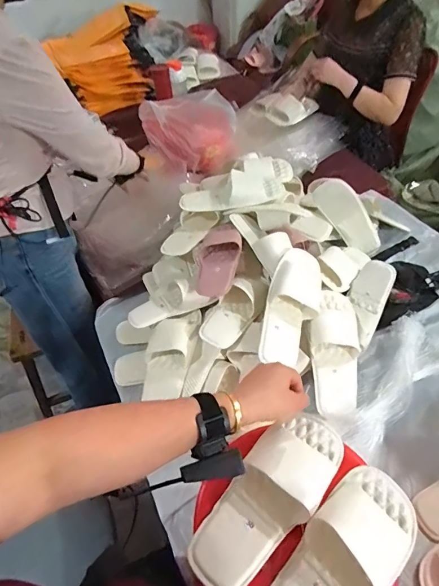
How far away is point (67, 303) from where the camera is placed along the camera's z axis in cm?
102.1

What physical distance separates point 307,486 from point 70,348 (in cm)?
74.7

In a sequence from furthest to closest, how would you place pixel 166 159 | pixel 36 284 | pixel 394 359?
1. pixel 166 159
2. pixel 36 284
3. pixel 394 359

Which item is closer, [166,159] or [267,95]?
[166,159]

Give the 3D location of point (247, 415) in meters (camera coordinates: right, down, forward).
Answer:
(0.033, 0.142, 0.442)

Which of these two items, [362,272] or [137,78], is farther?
[137,78]

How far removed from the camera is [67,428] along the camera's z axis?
0.358 metres

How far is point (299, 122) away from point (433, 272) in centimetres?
74.6

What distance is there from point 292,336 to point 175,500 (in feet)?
1.256

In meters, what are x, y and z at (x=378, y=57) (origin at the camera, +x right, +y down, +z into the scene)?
(0.560, -0.825, 1.342)

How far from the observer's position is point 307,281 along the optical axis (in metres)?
0.831

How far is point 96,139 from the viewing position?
2.692 ft

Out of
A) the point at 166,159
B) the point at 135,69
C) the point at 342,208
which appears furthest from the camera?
the point at 135,69

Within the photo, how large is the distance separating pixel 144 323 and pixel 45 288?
30.7 cm

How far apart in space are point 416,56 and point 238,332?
3.865 feet

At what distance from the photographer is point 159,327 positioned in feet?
2.758

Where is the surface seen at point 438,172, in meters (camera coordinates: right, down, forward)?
(0.892, -0.490, 1.556)

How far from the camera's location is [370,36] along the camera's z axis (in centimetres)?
132.4

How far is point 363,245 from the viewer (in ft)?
3.362

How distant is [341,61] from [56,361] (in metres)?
1.390

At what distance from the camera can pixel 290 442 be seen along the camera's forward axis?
494 millimetres

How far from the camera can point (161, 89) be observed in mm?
1477
